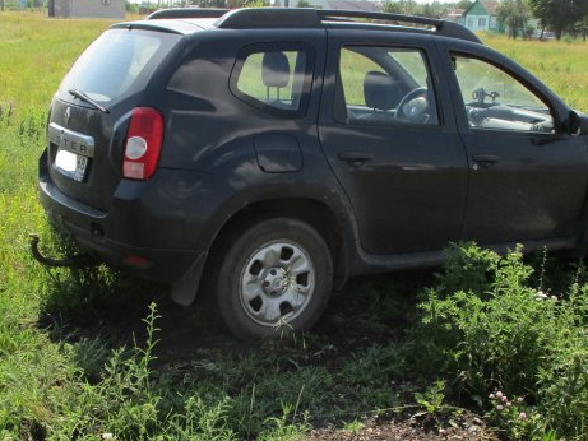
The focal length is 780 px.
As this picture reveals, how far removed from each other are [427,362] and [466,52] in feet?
7.14

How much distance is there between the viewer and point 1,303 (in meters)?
4.74

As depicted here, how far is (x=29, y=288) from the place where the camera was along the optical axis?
5.11 meters

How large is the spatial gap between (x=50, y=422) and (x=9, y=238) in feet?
8.04

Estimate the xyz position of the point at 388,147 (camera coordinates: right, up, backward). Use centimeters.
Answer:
(58, 45, -480)

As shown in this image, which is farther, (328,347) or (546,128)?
(546,128)

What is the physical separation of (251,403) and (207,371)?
1.86 ft

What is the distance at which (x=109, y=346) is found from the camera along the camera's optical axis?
177 inches

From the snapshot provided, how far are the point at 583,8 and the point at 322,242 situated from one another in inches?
3279

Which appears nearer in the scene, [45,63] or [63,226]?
[63,226]

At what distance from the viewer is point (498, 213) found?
17.5 ft

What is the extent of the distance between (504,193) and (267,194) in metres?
1.87

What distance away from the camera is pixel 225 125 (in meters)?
4.25

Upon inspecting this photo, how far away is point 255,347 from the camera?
4.51 meters

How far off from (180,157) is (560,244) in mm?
3023

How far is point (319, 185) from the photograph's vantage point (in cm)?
449

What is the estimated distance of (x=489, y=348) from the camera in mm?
4158

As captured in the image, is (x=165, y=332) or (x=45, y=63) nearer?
(x=165, y=332)

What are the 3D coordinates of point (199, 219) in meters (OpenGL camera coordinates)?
(-0.50, 0.00, -4.13)

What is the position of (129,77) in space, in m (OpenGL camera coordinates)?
(-0.92, 0.80, -4.39)

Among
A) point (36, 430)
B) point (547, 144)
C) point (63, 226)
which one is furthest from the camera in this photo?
point (547, 144)

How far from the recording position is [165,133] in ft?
13.4

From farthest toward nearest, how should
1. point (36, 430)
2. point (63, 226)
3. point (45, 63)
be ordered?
point (45, 63), point (63, 226), point (36, 430)
